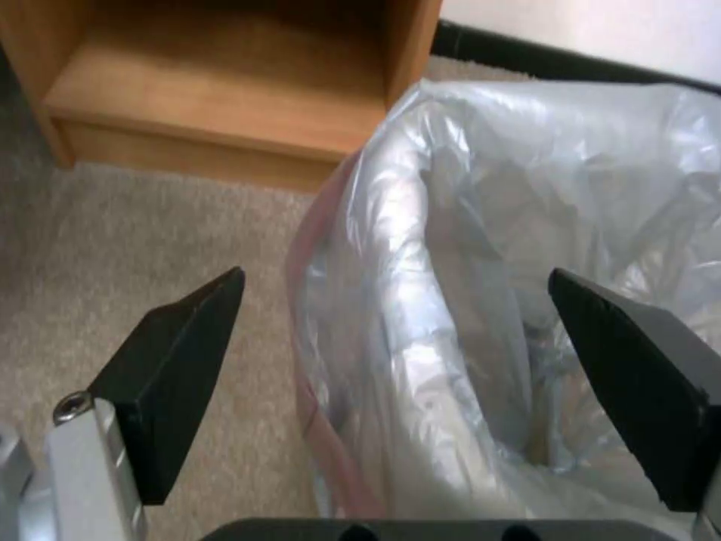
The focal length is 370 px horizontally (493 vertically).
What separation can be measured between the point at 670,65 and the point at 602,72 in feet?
0.431

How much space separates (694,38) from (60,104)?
1.009 meters

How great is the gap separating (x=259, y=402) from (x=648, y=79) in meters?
0.871

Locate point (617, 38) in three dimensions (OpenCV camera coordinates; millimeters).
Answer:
(482, -326, 679)

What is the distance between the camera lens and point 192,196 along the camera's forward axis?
1.451 ft

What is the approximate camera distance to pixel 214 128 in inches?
15.90

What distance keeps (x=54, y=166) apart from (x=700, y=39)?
3.471 feet

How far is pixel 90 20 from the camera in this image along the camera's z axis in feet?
1.426

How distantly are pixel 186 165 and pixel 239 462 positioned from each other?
10.55 inches

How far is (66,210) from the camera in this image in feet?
1.329

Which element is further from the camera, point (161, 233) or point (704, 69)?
point (704, 69)

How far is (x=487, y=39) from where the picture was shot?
0.674 metres

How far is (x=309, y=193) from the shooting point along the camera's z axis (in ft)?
1.533

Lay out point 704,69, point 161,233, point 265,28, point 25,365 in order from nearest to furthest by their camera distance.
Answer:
1. point 25,365
2. point 161,233
3. point 265,28
4. point 704,69

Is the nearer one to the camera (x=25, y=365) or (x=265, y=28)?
(x=25, y=365)

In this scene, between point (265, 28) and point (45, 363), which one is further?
point (265, 28)

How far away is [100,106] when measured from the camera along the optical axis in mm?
389

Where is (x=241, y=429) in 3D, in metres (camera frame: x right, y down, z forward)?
(-0.112, 0.113, 0.348)

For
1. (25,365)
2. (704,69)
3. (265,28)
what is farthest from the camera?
(704,69)

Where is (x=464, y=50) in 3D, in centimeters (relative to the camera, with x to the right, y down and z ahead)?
(19.4, -30.8, 68.3)

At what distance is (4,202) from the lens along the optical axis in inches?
15.54

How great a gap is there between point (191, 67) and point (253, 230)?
0.162 m

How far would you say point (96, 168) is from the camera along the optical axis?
434 mm
